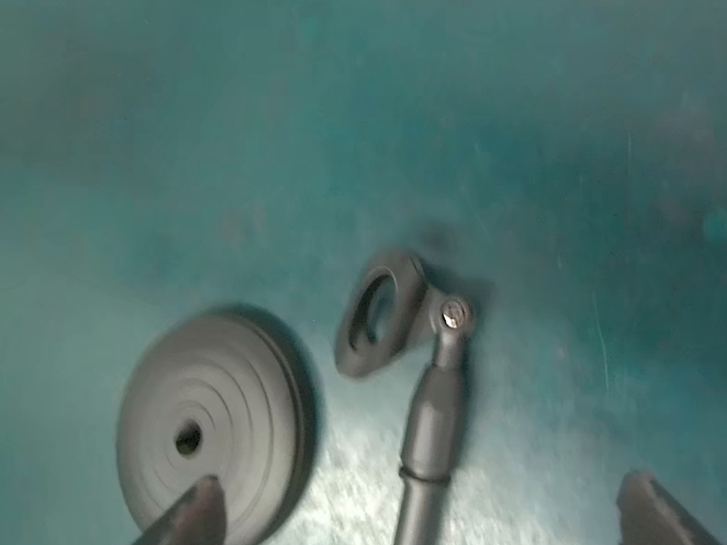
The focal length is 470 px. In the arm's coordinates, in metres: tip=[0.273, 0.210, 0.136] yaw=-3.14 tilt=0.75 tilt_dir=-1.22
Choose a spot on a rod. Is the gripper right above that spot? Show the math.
Rod: at (430, 430)
Spot straight below the gripper: (498, 424)
Offset right in the image: about -0.028 m
Offset up in the image: about -0.003 m
Image right, in the arm's axes = (cos(yaw), sin(yaw)) = (cos(-3.14), sin(-3.14)) = (-1.000, -0.002)
Image up, in the arm's axes = (-sin(yaw), cos(yaw)) = (0.002, -1.000)
Move = offset right * image right + offset up * image up = -0.028 * (-1.000, -0.002) + (-0.003) * (0.002, -1.000) = (0.028, 0.003) m
Target = tip + move = (0.273, 0.210) + (0.028, 0.003) = (0.301, 0.213) m
Distance to move = sqrt(0.028^2 + 0.003^2) = 0.028 m
Lined up (within 0.02 m)? 0.028 >= 0.02, so no
